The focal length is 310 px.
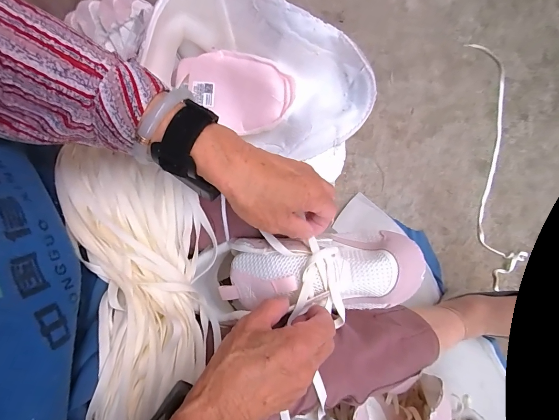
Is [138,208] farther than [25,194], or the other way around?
[138,208]

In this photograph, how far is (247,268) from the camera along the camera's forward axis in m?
0.326

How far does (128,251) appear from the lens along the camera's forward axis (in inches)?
11.84

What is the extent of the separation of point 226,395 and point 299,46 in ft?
0.985

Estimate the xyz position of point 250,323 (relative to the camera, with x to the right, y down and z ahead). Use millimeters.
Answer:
(-24, 95, 262)

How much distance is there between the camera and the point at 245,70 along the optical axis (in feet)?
1.053

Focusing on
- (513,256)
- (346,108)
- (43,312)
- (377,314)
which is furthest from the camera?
(513,256)

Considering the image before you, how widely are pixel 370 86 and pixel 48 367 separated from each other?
1.108ft

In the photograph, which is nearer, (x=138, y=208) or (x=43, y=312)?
(x=43, y=312)

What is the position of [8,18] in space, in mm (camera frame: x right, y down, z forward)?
(-165, -116, 190)

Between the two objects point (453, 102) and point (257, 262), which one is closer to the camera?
point (257, 262)

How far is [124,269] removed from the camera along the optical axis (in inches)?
11.69

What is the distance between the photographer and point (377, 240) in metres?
0.338

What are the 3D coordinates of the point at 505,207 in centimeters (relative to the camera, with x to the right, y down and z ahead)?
(50.4, -0.6, 69.7)

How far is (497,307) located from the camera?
0.523 meters

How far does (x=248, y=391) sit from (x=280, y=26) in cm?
30.5

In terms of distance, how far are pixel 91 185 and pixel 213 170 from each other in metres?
0.152

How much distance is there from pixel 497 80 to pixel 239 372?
3.000 feet

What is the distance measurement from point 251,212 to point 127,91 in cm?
12.0

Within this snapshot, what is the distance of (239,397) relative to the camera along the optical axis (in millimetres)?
222

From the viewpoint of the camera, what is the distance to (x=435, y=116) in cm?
75.7

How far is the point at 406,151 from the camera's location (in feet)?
2.428

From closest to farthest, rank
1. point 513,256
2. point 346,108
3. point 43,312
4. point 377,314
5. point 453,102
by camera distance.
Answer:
point 43,312 → point 346,108 → point 377,314 → point 513,256 → point 453,102
